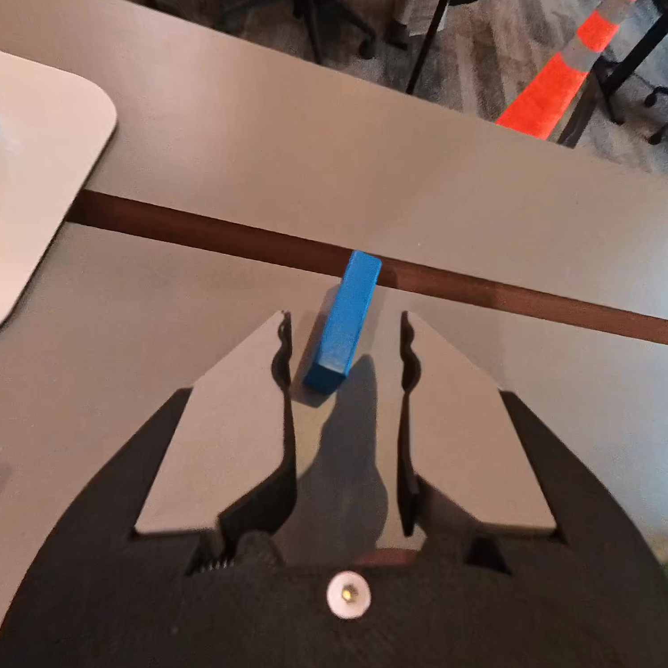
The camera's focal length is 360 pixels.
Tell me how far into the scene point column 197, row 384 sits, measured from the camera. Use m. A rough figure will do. 0.10 m.
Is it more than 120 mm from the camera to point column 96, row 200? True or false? True.
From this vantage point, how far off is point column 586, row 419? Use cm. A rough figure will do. 19 cm.
